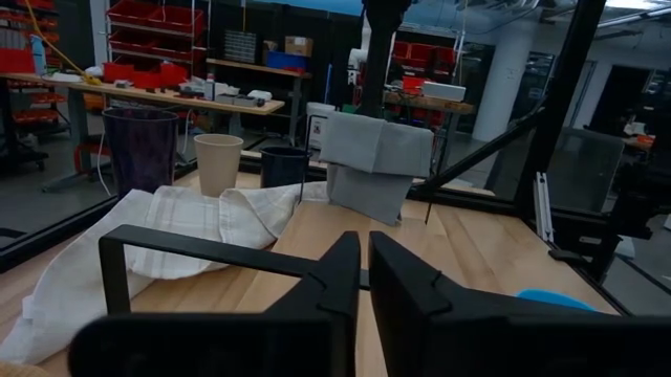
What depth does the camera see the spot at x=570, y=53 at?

Approx. 66.3 centimeters

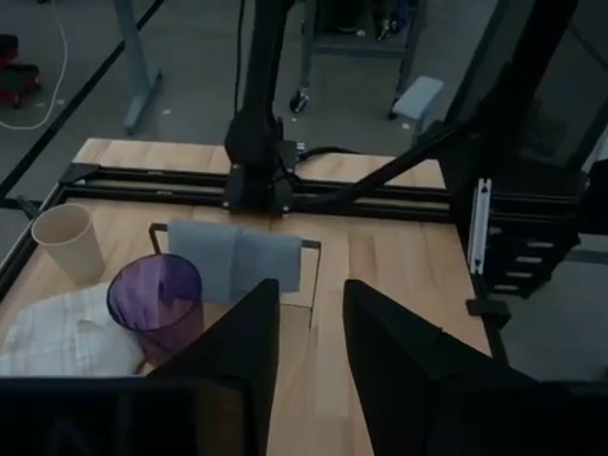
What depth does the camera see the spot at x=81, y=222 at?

Approx. 60.7 centimeters

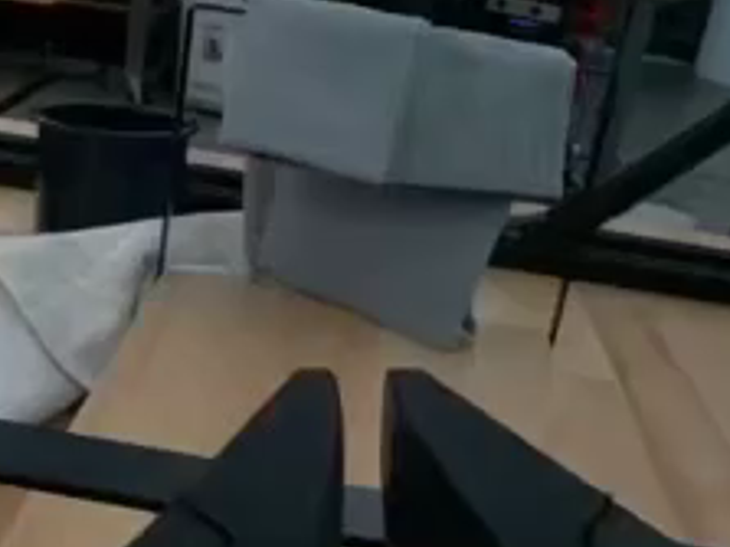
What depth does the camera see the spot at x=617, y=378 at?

Approx. 63.4 centimeters

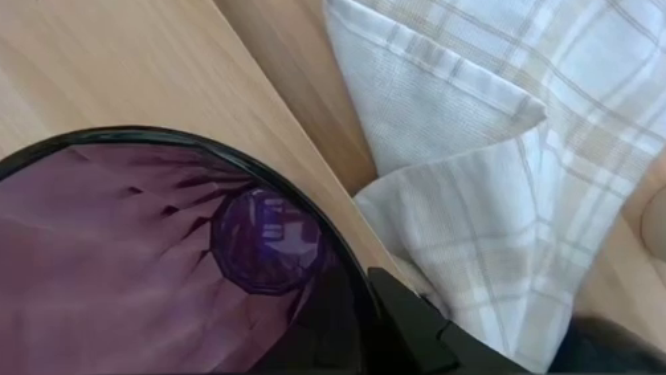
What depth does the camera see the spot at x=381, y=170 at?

Approx. 25.7 centimeters

